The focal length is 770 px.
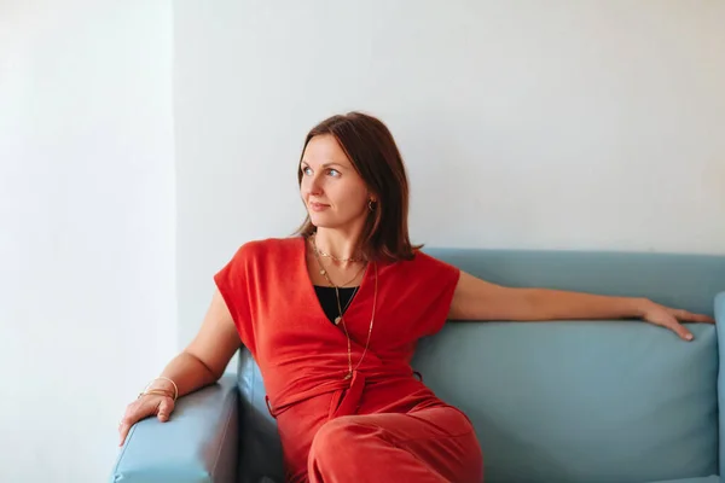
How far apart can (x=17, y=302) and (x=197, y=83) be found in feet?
2.52

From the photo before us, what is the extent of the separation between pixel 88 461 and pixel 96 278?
20.3 inches

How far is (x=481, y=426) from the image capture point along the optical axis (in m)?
1.81

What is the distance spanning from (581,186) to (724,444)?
744 millimetres

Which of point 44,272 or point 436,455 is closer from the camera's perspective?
point 436,455

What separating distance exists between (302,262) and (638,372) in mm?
840

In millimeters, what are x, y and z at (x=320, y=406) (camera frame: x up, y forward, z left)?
(-354, 1656, 90)

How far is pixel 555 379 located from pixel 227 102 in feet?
3.48

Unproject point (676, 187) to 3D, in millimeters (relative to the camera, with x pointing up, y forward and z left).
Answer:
(149, 2143, -872)

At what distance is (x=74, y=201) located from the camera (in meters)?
2.05

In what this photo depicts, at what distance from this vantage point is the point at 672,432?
71.8 inches

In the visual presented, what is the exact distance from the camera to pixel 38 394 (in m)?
2.10

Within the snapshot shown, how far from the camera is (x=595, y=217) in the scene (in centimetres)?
213

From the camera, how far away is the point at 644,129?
6.95 feet

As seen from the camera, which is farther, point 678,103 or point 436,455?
point 678,103

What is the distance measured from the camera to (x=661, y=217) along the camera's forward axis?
7.04 ft

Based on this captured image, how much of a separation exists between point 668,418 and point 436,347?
0.57m

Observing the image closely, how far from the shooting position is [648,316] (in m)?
1.90

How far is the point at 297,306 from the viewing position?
5.63 ft

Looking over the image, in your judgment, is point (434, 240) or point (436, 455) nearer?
point (436, 455)

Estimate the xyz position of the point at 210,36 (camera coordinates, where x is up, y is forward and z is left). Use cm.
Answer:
(51, 193, 38)
